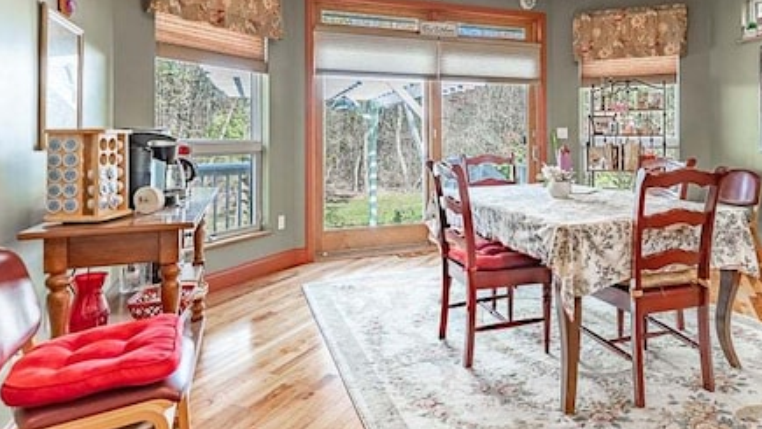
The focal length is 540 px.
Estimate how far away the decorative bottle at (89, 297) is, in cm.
223.2
